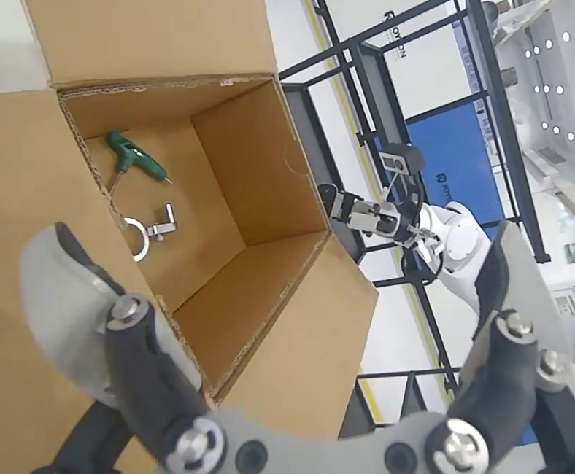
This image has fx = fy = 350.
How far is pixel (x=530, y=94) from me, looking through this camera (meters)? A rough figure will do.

Pixel (x=530, y=94) sits about 5.10 meters away.

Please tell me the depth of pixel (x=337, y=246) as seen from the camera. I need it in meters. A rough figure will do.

0.50 meters from the camera.

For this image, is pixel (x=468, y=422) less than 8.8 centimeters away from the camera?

yep

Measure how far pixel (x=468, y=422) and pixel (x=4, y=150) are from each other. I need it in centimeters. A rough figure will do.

Roughly 21 centimeters.

